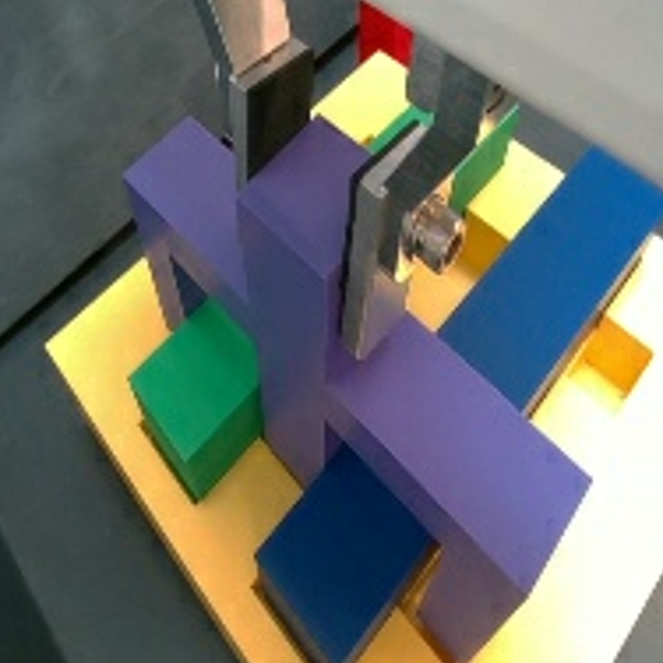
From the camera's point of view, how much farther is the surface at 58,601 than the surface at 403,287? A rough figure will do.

By about 10 centimeters.

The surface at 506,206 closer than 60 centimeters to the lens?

Yep

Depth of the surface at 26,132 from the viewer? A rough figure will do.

32 centimeters, roughly.

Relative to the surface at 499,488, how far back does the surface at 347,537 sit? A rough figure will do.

Just about 3 centimeters.

